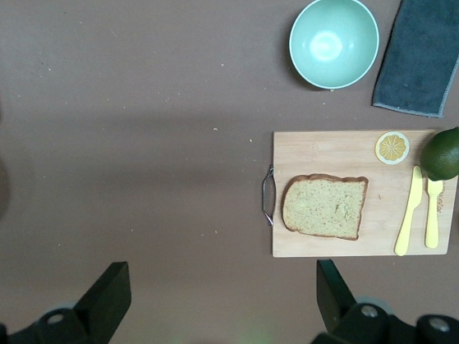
How far is the fingertip position from the cutting board located at (337,153)? I need it in cm.
About 42.2 centimetres.
